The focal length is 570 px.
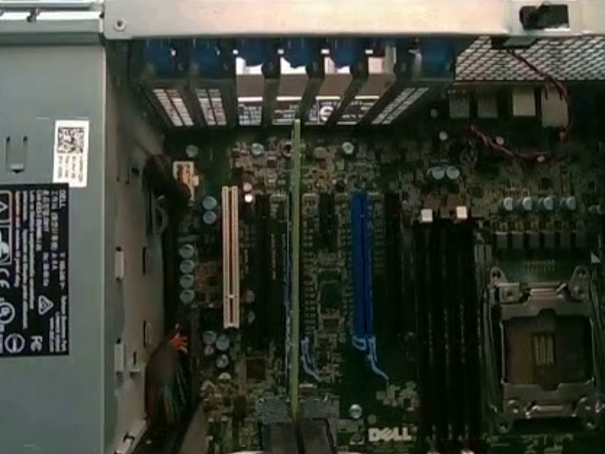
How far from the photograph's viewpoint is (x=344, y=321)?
36.5 cm

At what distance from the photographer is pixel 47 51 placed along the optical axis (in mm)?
211

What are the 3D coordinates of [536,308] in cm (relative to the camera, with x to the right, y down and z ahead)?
(14.6, 5.0, 36.8)

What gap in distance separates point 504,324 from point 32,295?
0.923ft

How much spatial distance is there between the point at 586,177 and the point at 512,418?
162 mm

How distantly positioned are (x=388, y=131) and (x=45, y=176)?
0.23 metres

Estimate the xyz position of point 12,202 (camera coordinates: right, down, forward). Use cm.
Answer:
(-10.9, -0.9, 20.8)

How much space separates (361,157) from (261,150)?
6.5 centimetres

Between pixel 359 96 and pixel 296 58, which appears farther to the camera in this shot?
pixel 359 96

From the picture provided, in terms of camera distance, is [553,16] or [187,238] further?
[187,238]

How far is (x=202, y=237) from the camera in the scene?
14.09 inches

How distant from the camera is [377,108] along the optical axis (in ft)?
1.05

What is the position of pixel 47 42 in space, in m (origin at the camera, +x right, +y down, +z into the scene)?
(-0.099, -0.071, 0.212)

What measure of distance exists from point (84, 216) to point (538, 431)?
1.020ft

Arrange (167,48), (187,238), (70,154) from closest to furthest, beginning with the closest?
(70,154) < (167,48) < (187,238)

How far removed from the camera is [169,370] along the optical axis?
0.29m

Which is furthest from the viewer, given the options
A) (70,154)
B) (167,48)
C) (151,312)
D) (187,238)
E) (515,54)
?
(187,238)

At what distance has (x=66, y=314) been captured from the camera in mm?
209

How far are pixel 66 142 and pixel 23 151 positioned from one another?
0.053 feet

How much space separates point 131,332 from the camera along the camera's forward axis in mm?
266

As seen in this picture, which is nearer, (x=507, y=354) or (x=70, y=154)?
(x=70, y=154)

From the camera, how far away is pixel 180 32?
213mm

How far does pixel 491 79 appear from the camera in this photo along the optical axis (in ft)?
1.11
